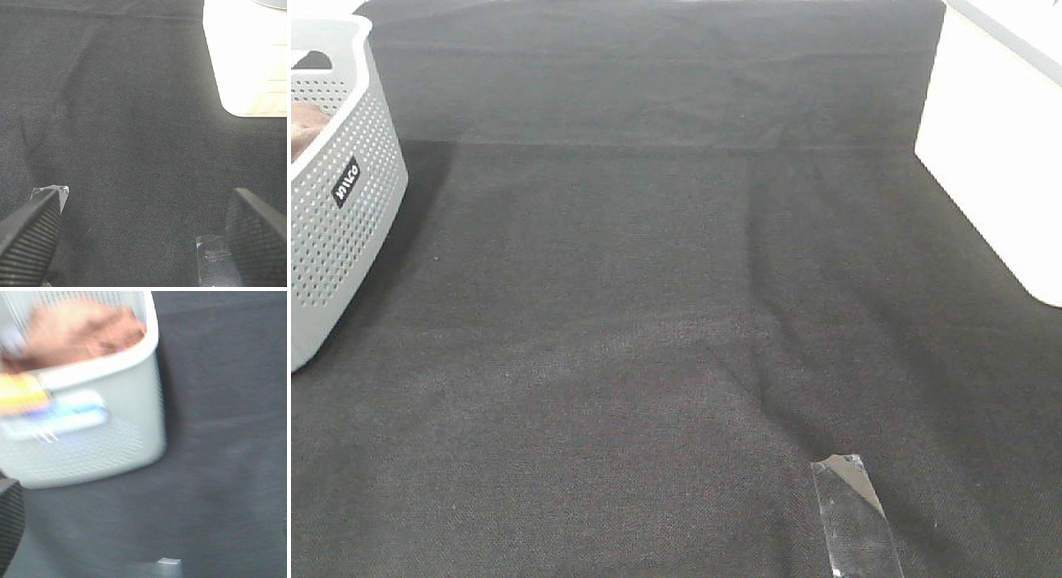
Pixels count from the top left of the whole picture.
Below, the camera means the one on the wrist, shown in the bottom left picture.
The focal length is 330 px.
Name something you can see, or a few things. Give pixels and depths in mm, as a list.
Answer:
- towel (79, 330): 513 mm
- basket (118, 426): 391 mm

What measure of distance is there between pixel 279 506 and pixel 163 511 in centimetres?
14.1

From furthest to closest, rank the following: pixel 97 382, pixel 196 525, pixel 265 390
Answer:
pixel 265 390
pixel 196 525
pixel 97 382

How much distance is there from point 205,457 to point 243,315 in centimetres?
36.1

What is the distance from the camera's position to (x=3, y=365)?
48.2cm

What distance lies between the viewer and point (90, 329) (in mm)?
517

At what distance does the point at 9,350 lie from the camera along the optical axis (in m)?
0.530

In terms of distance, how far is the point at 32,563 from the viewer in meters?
0.415

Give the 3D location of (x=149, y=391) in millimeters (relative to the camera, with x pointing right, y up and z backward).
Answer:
(7, 49, -372)

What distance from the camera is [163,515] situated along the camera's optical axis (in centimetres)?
42.3

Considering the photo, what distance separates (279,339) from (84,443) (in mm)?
420

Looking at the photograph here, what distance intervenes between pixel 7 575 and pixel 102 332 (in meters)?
0.353

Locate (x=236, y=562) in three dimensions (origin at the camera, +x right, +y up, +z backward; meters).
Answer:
(0.103, -0.141, -0.374)

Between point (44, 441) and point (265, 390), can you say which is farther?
point (265, 390)

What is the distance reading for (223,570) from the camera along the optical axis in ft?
1.220

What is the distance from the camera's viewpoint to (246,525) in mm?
397

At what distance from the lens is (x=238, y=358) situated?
22.98 inches

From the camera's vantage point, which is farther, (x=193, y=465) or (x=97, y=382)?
(x=193, y=465)
